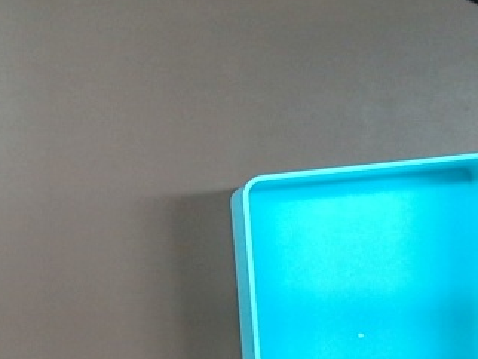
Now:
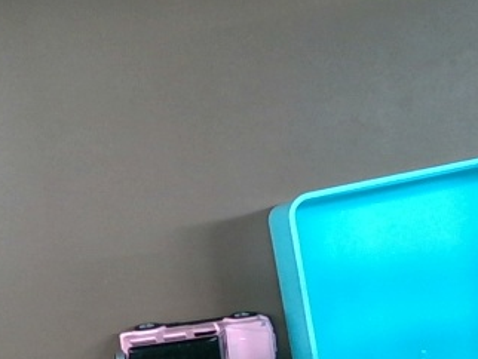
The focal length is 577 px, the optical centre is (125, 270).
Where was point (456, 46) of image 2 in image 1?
[441, 59]
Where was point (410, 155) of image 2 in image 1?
[386, 152]
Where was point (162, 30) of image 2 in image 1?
[177, 3]
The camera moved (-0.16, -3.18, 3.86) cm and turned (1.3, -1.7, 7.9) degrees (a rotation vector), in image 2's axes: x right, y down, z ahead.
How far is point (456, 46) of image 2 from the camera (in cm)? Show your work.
In image 1: (441, 59)
Lens distortion: small
With the camera's turn undone = (441, 59) rotated by (-1.3, 1.7, -7.9) degrees = (429, 28)
Disparity in x = 429 - 456 = -27 px
Pixels from centre = 429 - 125 = 304 px
Depth = (focal length * move right - pixels from centre * move ahead) / disparity = (577 * (-0.16) - 304 * 3.86) / (-27) = (-92.32 - 1173.44) / (-27) = -1265.76 / (-27) = 46.9 cm
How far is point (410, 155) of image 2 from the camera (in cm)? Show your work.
In image 1: (386, 152)
Lens distortion: small
With the camera's turn undone = (386, 152) rotated by (-1.3, 1.7, -7.9) degrees = (387, 128)
Disparity in y = 128 - 155 = -27 px
Pixels from centre = 128 - 270 = -142 px
Depth = (focal length * move down - pixels from centre * move ahead) / disparity = (577 * (-3.18) - (-142) * 3.86) / (-27) = (-1834.86 - (-548.12)) / (-27) = -1286.74 / (-27) = 47.7 cm
